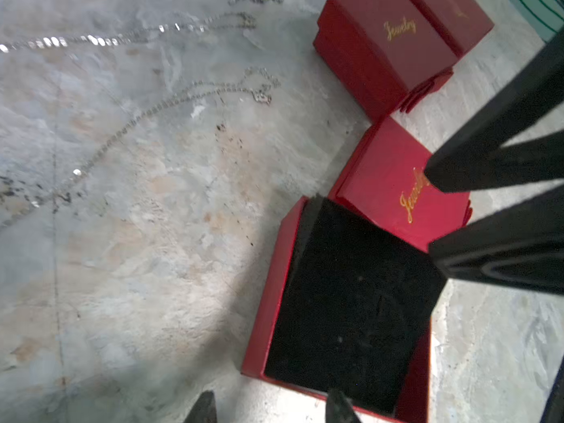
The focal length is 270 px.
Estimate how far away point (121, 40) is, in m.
0.162
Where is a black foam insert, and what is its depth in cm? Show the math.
Position in the image: (365, 285)
Endpoints: (325, 391), (380, 228)
Size in pixels = √((380 - 325)² + (391 - 228)²) = 172 px
Real size ≈ 7.4 cm
Depth = focal length × real size / size in pixels = 270 × 7.4 / 172 = 11.6 cm
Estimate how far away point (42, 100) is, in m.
0.137
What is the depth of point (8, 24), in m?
0.143
